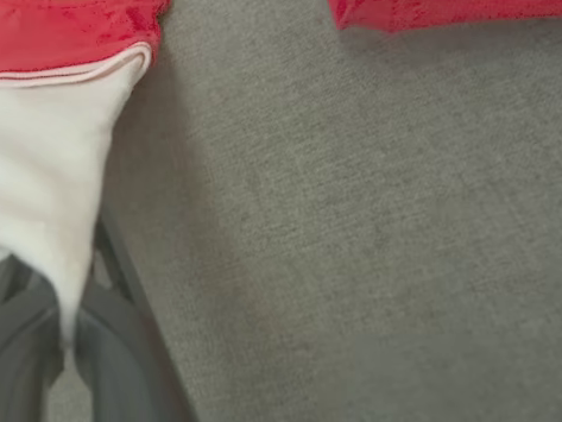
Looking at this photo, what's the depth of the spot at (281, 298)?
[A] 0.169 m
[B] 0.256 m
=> A
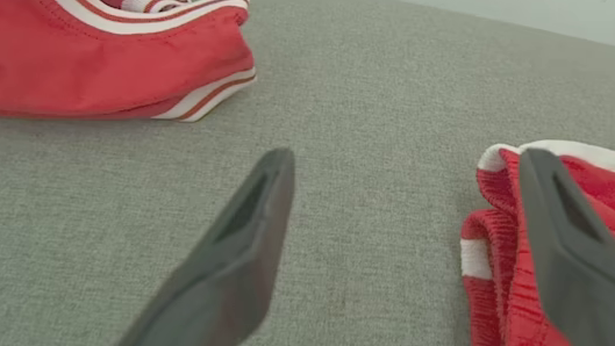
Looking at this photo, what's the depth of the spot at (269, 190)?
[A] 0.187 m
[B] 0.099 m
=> B
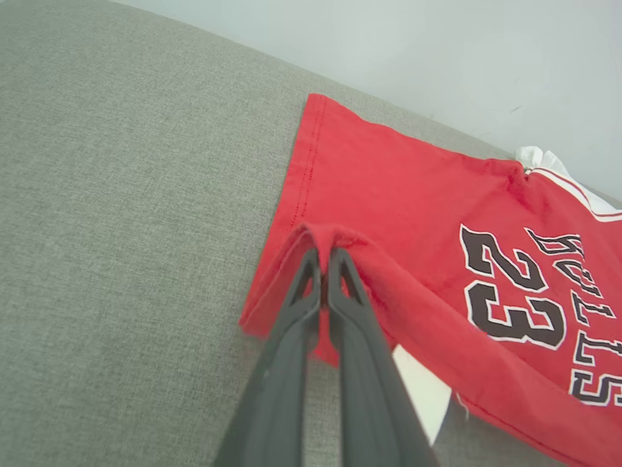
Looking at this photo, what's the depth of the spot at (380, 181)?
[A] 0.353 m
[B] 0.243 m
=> B
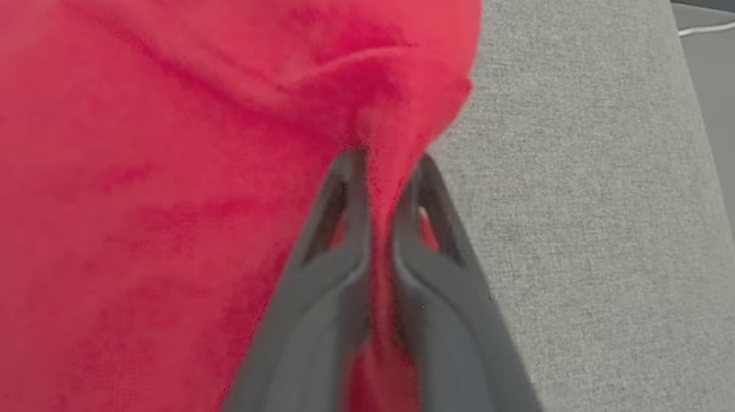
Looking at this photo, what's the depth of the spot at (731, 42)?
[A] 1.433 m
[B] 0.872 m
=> B
